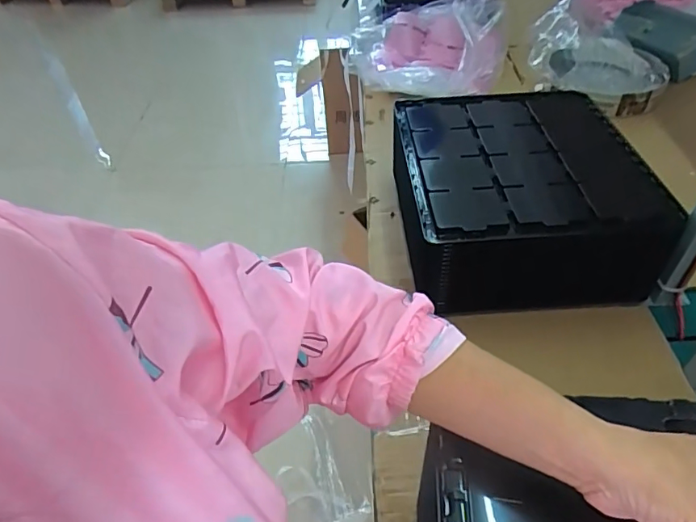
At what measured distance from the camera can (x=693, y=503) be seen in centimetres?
24.1

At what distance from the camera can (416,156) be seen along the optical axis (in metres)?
0.76

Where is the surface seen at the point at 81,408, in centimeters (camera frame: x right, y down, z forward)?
(-9.8, 5.4, 18.5)

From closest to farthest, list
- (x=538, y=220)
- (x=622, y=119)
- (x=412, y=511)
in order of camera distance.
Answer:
1. (x=412, y=511)
2. (x=538, y=220)
3. (x=622, y=119)

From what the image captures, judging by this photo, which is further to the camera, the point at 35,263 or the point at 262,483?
the point at 262,483

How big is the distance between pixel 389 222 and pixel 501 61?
0.71 m

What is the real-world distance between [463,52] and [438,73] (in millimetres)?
210

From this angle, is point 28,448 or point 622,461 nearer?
point 28,448

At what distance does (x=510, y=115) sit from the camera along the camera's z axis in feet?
2.77

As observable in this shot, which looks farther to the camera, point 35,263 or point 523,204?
point 523,204

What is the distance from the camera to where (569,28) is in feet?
3.38

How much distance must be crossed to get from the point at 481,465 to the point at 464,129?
0.59 metres

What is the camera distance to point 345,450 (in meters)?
1.22

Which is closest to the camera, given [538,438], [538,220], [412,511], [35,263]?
[35,263]

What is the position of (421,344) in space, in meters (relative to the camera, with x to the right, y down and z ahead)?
(0.045, 0.051, 0.303)

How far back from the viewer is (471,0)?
4.611 ft

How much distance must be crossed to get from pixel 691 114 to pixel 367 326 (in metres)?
1.25

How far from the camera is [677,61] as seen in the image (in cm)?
117.8

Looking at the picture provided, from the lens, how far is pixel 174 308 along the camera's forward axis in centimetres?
23.2

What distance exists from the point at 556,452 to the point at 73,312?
0.25 m

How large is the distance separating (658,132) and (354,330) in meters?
1.04

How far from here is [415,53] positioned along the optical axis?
1393 mm

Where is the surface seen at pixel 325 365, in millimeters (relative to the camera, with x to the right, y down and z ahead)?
(-14, 68, 322)
